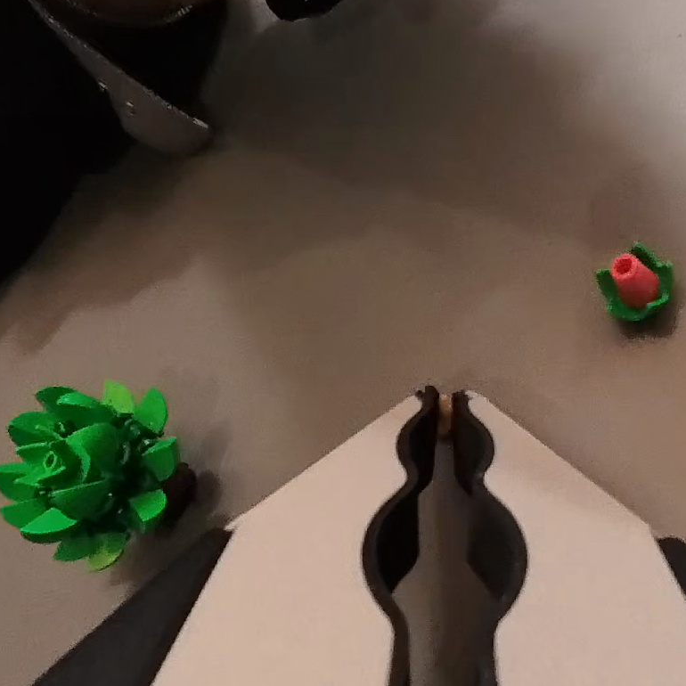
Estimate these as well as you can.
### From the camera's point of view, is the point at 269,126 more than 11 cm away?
Yep.

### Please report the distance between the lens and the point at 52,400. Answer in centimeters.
18.7 cm.

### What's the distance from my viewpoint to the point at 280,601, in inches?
3.2 in.

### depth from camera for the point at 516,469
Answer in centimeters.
10.3 cm.

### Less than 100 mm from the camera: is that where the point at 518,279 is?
Nope.

